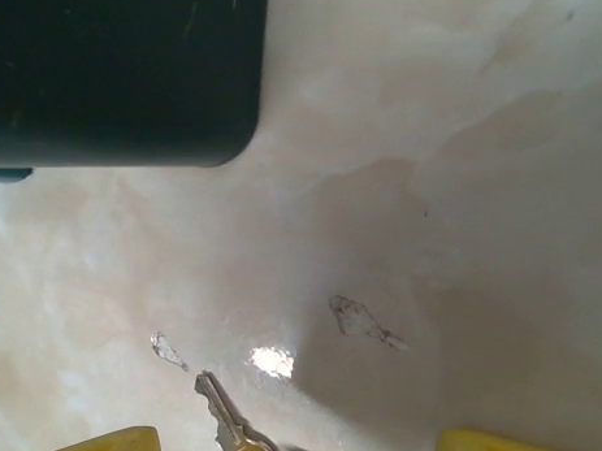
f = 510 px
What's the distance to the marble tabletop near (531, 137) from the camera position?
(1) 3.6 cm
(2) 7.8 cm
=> 2
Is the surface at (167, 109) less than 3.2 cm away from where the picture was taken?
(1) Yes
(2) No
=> 2
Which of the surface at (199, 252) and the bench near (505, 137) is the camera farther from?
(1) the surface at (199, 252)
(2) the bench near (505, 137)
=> 1
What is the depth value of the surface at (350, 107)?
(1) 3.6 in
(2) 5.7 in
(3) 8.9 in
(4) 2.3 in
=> 1
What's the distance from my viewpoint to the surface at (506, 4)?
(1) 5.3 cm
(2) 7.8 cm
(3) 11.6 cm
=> 2
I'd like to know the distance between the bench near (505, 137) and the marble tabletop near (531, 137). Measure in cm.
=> 0.4 cm
